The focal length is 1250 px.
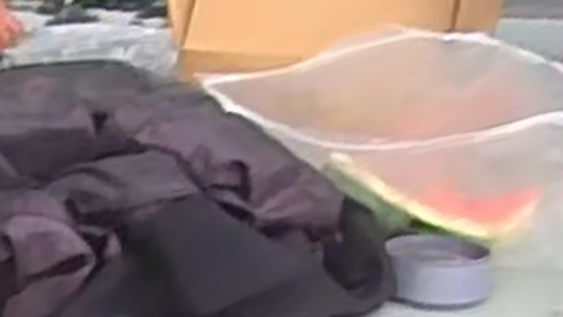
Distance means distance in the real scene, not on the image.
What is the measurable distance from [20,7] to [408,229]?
1562 millimetres

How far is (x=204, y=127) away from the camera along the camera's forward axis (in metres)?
0.686

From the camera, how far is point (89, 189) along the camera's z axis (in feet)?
2.144

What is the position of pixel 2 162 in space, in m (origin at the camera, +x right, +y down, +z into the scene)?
(-0.149, 0.002, 0.665)

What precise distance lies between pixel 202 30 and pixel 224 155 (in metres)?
0.389

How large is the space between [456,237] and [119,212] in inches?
9.49

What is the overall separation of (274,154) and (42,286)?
150 mm

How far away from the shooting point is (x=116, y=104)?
686 mm

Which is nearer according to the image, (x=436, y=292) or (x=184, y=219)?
(x=184, y=219)

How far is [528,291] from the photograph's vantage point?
790 mm

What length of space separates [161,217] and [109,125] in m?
0.073

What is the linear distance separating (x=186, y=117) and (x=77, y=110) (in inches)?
2.37

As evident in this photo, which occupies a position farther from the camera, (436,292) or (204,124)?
(436,292)

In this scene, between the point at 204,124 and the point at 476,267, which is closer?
the point at 204,124

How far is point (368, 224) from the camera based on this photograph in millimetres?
797

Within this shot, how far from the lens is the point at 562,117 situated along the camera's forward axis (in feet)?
2.178

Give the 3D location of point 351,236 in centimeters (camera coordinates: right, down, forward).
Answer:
(4.4, 4.9, 78.6)

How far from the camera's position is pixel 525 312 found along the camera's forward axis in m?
0.757

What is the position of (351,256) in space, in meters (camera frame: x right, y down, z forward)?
(0.043, 0.061, 0.776)

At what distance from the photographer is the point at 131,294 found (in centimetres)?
64.6

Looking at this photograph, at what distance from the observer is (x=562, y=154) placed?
0.745 m
